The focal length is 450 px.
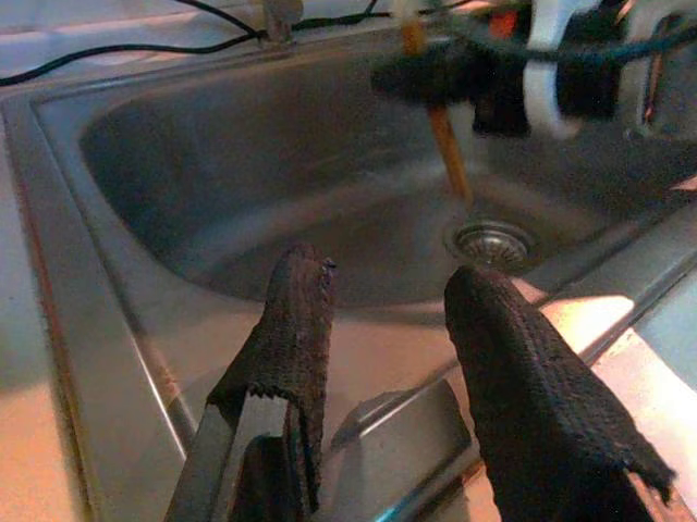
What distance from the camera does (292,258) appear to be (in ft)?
0.305

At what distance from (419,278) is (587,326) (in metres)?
0.317

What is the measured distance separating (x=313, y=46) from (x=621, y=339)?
0.407 m

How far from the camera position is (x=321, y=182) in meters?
0.501

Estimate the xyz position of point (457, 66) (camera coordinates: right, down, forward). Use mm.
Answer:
(49, -89, 196)

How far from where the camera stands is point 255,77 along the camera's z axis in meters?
0.403

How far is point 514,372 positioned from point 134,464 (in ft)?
0.267

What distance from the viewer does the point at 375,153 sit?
1.734ft

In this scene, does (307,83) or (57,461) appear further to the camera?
(307,83)

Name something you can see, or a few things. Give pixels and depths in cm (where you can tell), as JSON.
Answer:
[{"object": "drain", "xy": [490, 240], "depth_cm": 50.8}, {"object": "stick", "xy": [449, 151]}]

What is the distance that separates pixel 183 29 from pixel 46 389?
41.1 centimetres

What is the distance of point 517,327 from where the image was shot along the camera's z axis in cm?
7.4

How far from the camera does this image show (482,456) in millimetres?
78

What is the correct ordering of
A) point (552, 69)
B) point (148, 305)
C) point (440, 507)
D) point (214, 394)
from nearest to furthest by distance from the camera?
1. point (214, 394)
2. point (440, 507)
3. point (148, 305)
4. point (552, 69)

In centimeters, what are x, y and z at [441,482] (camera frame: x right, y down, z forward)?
(1.9, 4.6, 9.2)

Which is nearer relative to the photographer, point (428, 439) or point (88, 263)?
point (428, 439)

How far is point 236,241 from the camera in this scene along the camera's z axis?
44.6 centimetres

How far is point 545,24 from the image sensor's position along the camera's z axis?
0.563 feet
